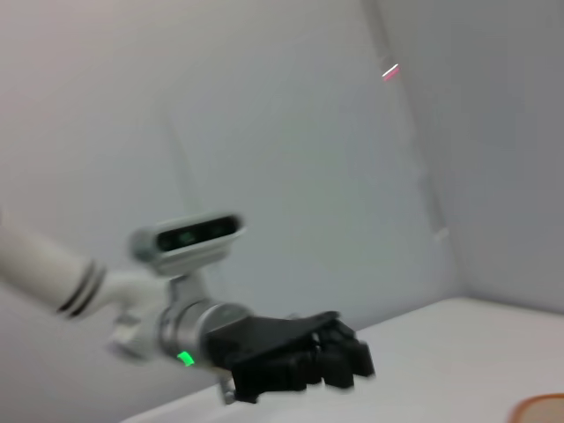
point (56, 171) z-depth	76.9 cm.
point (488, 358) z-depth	65.8 cm.
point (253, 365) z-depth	36.5 cm.
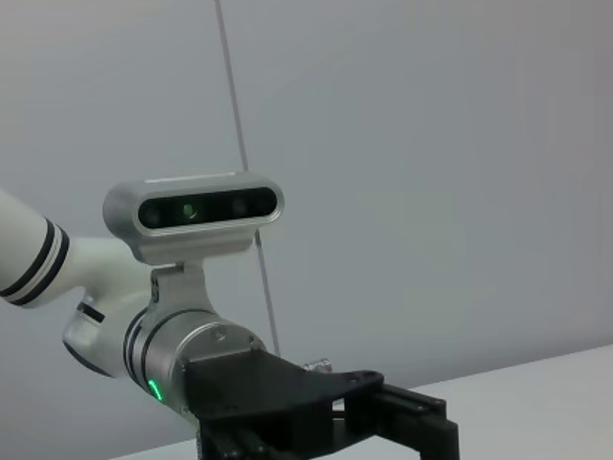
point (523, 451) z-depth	70.2 cm.
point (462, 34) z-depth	89.3 cm.
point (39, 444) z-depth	82.5 cm.
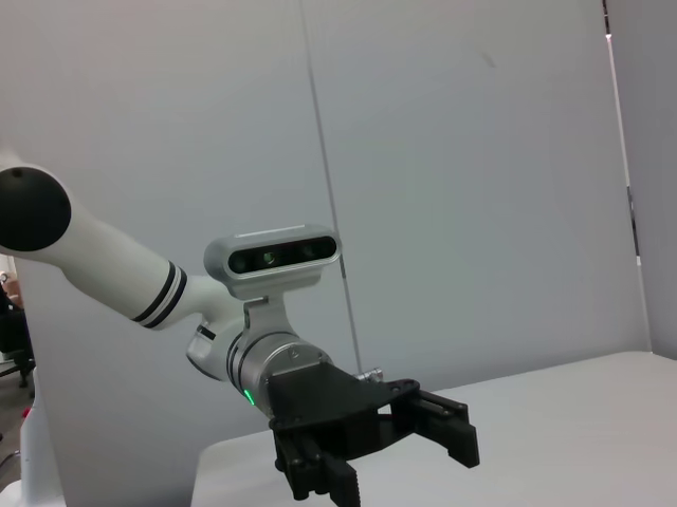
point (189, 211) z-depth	79.2 cm.
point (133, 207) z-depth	78.2 cm.
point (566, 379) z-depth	81.3 cm.
